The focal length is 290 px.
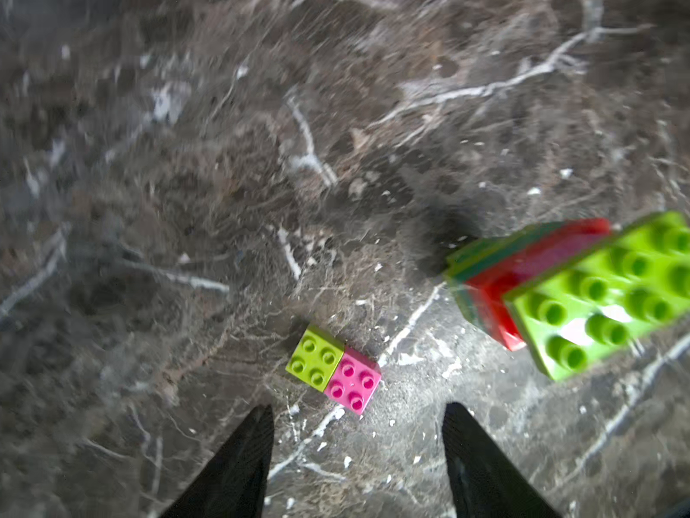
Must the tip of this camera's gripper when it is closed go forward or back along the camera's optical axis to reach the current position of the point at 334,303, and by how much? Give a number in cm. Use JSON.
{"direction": "forward", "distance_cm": 13.2}

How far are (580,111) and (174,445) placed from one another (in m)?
0.400

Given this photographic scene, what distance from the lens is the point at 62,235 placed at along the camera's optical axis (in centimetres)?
23.0

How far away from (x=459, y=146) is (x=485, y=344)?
14.6 centimetres

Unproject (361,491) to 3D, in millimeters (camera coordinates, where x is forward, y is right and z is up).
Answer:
(232, 13, -171)

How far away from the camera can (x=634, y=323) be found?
3.79 inches

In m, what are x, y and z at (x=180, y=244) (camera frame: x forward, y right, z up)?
(0.229, -0.127, 0.011)

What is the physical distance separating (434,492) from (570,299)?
0.207 metres

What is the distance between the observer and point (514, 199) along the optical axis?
0.727 ft

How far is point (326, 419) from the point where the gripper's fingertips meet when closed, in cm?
15.3

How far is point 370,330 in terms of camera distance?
0.228 meters

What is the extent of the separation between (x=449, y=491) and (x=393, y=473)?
0.152 feet

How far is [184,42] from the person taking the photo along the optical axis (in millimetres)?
223

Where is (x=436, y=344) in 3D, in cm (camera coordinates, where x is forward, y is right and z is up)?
(22.7, 7.2, -6.2)

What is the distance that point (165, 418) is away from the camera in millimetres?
234

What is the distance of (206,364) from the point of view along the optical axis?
0.760 ft

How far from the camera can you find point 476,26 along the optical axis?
21.8cm

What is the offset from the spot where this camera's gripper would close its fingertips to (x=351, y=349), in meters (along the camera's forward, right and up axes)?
(0.129, 0.002, -0.017)

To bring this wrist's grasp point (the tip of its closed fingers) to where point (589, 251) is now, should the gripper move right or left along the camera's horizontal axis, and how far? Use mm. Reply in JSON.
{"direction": "right", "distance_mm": 86}

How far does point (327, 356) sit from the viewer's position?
210 mm

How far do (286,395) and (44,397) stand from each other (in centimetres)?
18.9

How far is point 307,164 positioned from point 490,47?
166mm
